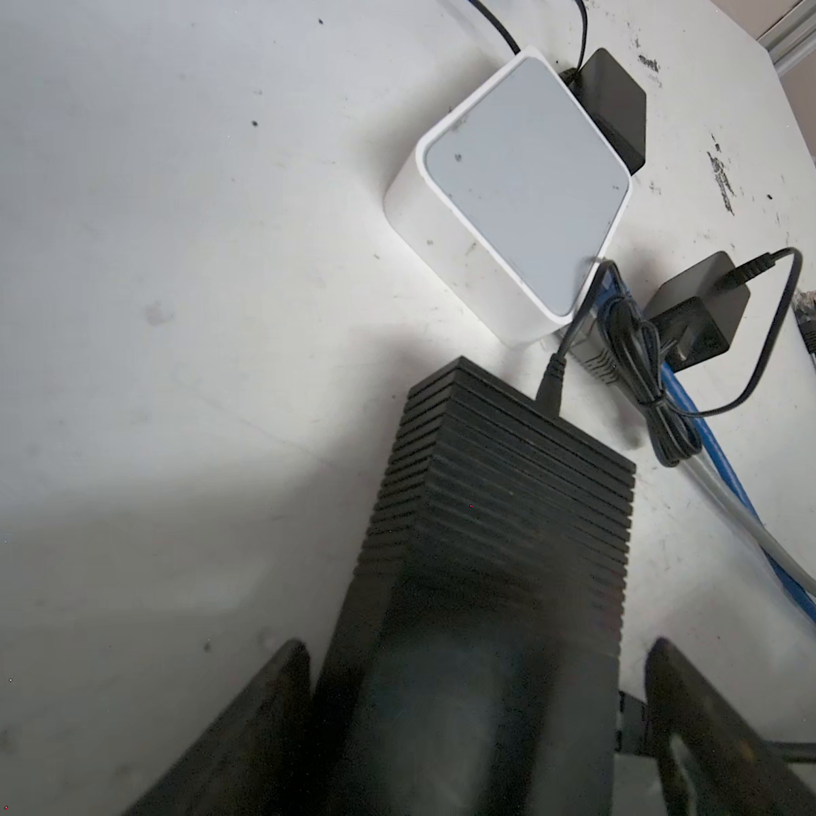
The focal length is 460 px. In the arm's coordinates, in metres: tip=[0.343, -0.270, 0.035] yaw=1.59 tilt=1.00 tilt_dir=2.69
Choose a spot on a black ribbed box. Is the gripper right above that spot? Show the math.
Black ribbed box: pixel (494, 587)
Going straight down, the gripper lands at: (472, 663)
Offset right in the image ≈ 0.001 m
Offset up in the image ≈ 0.013 m
Image right, in the arm's axes = (cos(yaw), sin(yaw)) = (cos(1.59), sin(1.59)) = (-0.019, 1.000)
Image up, in the arm's axes = (-sin(yaw), cos(yaw)) = (-1.000, -0.019)
Move = offset right * image right + offset up * image up = 0.001 * (-0.019, 1.000) + 0.013 * (-1.000, -0.019) = (-0.013, 0.001) m
Target = tip + move = (0.343, -0.270) + (-0.013, 0.001) = (0.330, -0.269) m
Length of the move = sqrt((-0.013)^2 + 0.001^2) = 0.013 m
Lined up (within 0.02 m)? 0.013 < 0.02, so yes
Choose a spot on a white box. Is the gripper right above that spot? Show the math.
White box: pixel (512, 185)
Going straight down, the gripper lands at: (472, 663)
Offset right in the image ≈ 0.015 m
Offset up in the image ≈ 0.127 m
Image right, in the arm's axes = (cos(yaw), sin(yaw)) = (cos(1.59), sin(1.59)) = (-0.019, 1.000)
Image up, in the arm's axes = (-sin(yaw), cos(yaw)) = (-1.000, -0.019)
Move = offset right * image right + offset up * image up = 0.015 * (-0.019, 1.000) + 0.127 * (-1.000, -0.019) = (-0.127, 0.013) m
Target = tip + move = (0.343, -0.270) + (-0.127, 0.013) = (0.216, -0.257) m
Length of the move = sqrt((-0.127)^2 + 0.013^2) = 0.128 m
Lined up (within 0.02 m)? 0.128 >= 0.02, so no
